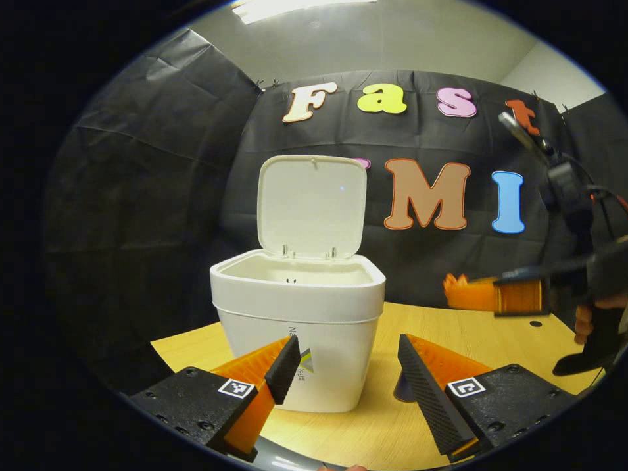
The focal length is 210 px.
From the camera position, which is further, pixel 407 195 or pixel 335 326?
pixel 407 195

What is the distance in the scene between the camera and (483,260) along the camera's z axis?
0.56 meters

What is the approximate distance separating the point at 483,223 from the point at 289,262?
675 millimetres

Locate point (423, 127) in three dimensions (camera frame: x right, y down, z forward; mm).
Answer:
(411, -499, 638)

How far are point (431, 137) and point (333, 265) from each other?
2.262ft

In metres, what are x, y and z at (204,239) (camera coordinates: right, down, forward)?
(-0.497, 0.020, 0.849)

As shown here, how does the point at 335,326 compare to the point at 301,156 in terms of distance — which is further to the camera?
the point at 301,156

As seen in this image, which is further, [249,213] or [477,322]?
[249,213]

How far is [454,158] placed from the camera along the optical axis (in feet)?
1.93

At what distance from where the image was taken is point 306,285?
0.19 m

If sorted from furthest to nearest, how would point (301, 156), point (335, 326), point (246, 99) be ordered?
1. point (246, 99)
2. point (301, 156)
3. point (335, 326)

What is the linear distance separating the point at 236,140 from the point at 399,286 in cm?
107.3

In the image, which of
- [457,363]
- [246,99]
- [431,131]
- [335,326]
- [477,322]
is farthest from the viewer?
[246,99]

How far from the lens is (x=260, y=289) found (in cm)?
19.1

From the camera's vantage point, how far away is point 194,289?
79.0 centimetres

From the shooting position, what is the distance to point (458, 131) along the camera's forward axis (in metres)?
0.57

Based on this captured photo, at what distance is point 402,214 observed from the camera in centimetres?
69.0

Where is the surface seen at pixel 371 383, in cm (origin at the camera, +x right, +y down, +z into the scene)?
(9.5, 33.0, 29.9)

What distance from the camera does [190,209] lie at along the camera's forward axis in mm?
737

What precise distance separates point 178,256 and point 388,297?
0.86m

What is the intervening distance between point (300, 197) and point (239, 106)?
2.935 ft

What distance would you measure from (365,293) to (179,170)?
0.80m

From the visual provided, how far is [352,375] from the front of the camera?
0.20m
